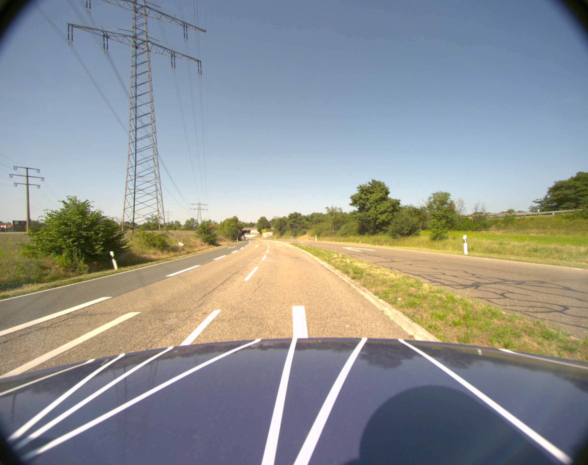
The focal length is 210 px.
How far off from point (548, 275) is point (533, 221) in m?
45.0

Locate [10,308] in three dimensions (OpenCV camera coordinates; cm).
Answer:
(-767, 198, 556)

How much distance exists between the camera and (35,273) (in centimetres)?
926

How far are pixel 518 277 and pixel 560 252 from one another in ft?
22.6

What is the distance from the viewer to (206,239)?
3510cm

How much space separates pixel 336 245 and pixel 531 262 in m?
18.3

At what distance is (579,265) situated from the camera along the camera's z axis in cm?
895

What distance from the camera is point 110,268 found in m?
12.6

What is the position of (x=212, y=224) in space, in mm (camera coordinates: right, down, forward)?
(-15038, -1799, 37427)

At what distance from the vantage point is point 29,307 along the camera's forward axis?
18.2 ft

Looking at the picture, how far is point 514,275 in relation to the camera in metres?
7.32

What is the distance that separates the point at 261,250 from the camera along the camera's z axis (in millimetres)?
22729

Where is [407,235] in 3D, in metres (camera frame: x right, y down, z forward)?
(13.09, 0.10, 24.08)

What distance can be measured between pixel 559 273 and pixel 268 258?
45.2 ft

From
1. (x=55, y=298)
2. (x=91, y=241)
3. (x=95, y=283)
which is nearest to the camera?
(x=55, y=298)

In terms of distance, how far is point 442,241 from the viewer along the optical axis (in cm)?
1840

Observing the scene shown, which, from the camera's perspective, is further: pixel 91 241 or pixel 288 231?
pixel 288 231

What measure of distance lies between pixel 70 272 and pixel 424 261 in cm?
1866

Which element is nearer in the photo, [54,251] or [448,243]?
[54,251]

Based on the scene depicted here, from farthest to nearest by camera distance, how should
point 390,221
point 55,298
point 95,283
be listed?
point 390,221, point 95,283, point 55,298

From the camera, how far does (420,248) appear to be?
61.5 feet

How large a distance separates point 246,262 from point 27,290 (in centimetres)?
875
